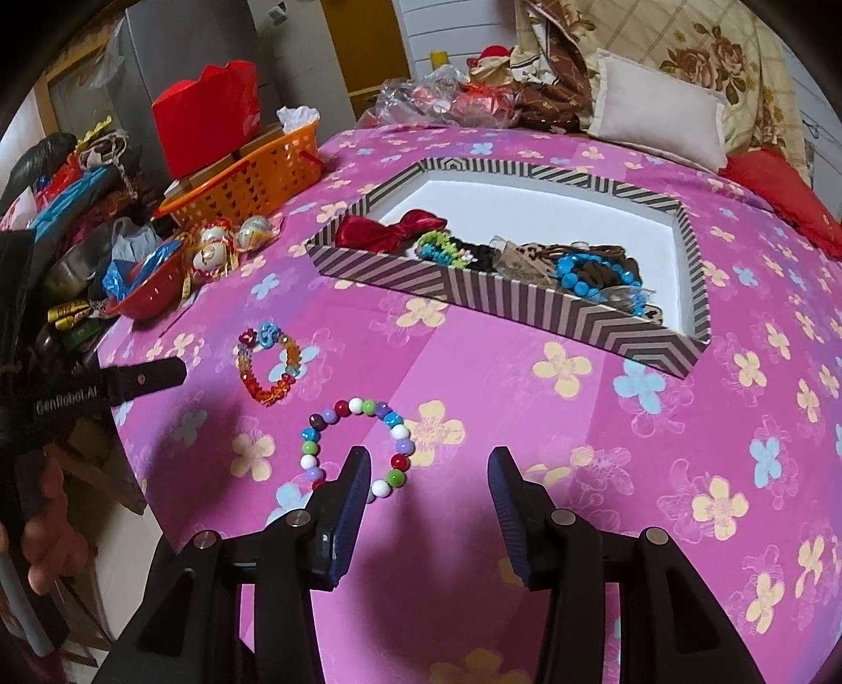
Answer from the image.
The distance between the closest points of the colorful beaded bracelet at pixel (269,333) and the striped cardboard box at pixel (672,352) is 6.7 cm.
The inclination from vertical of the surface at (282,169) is 8°.
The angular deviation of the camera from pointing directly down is 43°.
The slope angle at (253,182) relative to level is 82°.
